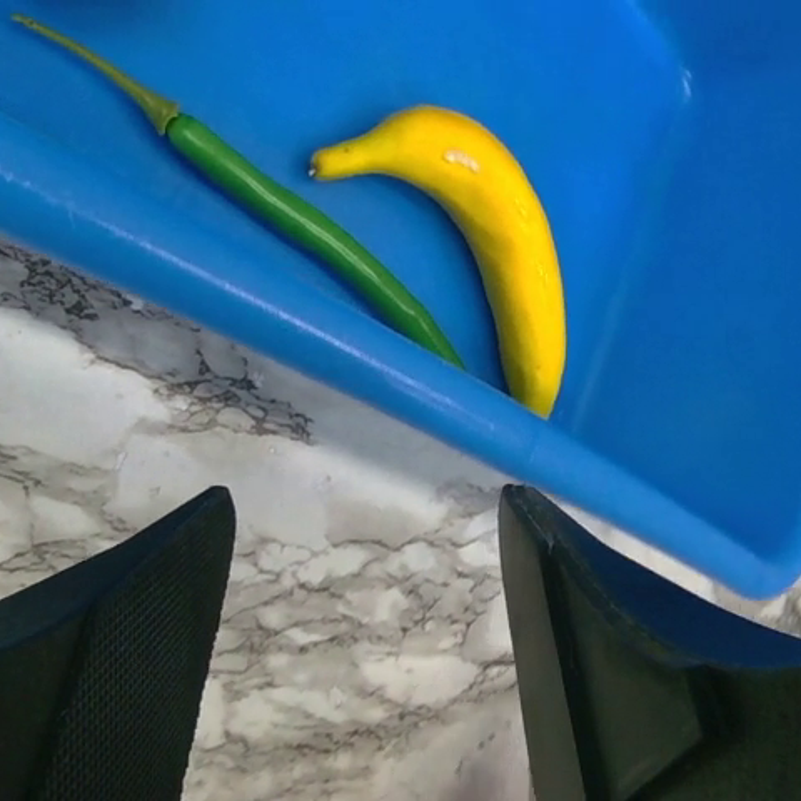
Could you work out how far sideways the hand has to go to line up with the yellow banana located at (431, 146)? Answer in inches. right: 0.8 inches
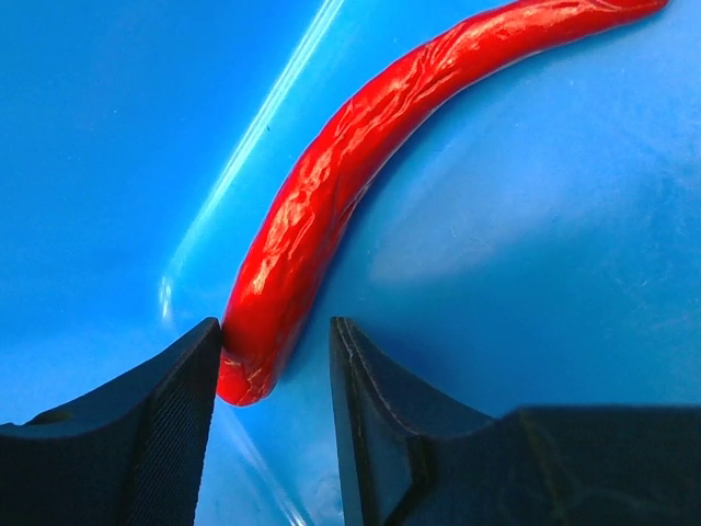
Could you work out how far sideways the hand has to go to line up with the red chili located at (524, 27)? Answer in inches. right: 2.3 inches
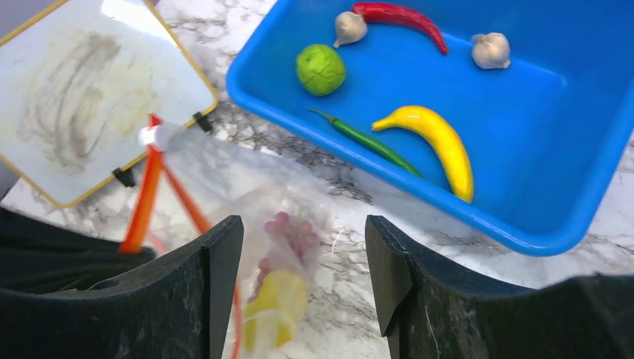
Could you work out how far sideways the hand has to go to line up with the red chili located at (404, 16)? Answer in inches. right: 5.4 inches
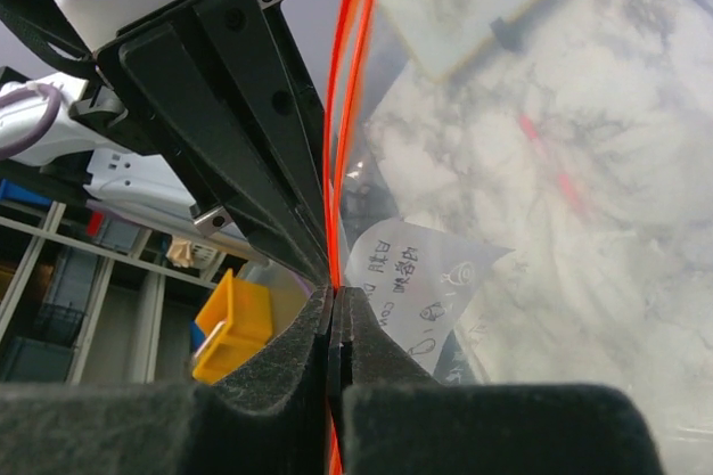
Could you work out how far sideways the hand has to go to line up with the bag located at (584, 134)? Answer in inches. right: 7.7 inches
